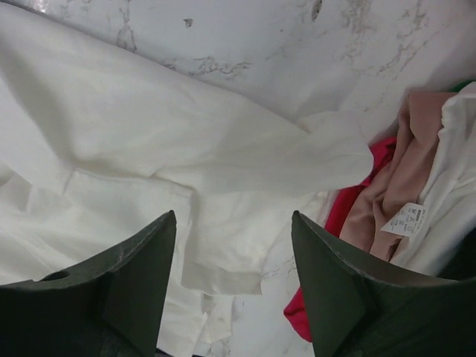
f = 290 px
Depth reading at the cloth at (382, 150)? about 22.6 centimetres
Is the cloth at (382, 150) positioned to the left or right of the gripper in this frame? right
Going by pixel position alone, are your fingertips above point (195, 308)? yes
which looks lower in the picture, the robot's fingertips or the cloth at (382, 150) the robot's fingertips
